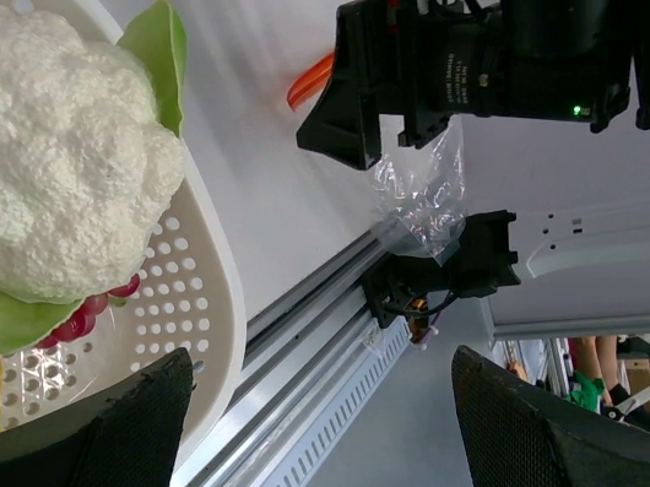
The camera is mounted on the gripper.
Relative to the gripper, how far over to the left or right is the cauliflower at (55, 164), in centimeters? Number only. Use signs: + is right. -8.8
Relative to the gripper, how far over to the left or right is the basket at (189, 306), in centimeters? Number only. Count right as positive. -7.3
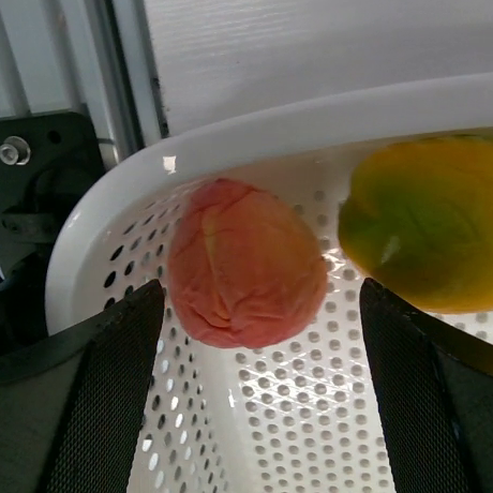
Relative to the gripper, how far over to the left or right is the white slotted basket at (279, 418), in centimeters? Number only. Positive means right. 1.2
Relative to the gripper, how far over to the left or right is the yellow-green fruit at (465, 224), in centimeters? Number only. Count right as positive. 6.9
